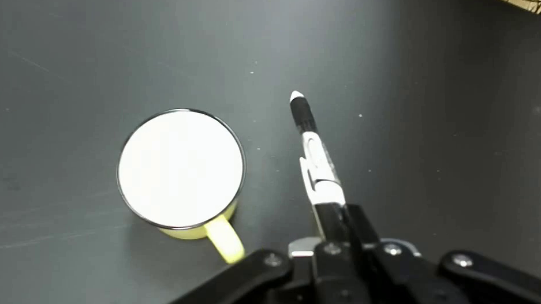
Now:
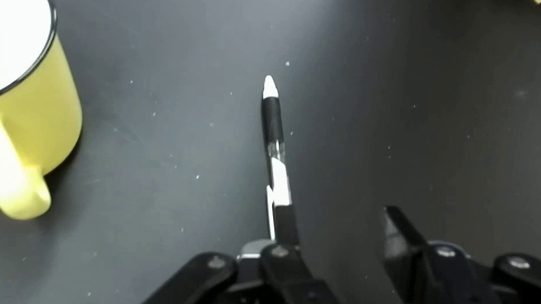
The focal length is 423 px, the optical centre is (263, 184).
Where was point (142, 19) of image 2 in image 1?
[257, 99]
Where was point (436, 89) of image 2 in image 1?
[471, 118]
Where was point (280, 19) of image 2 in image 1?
[351, 79]
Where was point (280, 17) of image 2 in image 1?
[351, 78]
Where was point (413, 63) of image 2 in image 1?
[453, 99]
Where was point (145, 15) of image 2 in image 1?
[258, 95]
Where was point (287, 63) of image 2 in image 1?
[361, 116]
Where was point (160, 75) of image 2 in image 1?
[277, 141]
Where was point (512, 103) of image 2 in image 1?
[531, 120]
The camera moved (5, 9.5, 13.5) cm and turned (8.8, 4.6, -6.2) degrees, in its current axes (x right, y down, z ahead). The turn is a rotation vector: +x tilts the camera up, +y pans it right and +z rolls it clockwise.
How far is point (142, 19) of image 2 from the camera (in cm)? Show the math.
In image 1: (257, 99)
Lens distortion: small
Corrected for the turn = (257, 99) rotated by (-8.8, -4.6, 6.2) degrees = (229, 163)
Parallax in y = 163 - 19 = 144 px
Pixels from centre = 163 - 184 = -21 px
Depth = (focal length × move down - pixels from centre × move ahead) / parallax = (423 × 9.5 - (-21) × 13.5) / 144 = (4018.5 - (-283.5)) / 144 = 4302 / 144 = 29.9 cm
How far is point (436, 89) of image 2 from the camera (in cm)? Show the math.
In image 1: (471, 118)
Lens distortion: small
Corrected for the turn = (471, 118) rotated by (-8.8, -4.6, 6.2) degrees = (431, 205)
Parallax in y = 205 - 89 = 116 px
Pixels from centre = 205 - 184 = 21 px
Depth = (focal length × move down - pixels from centre × move ahead) / parallax = (423 × 9.5 - 21 × 13.5) / 116 = (4018.5 - 283.5) / 116 = 3735 / 116 = 32.2 cm
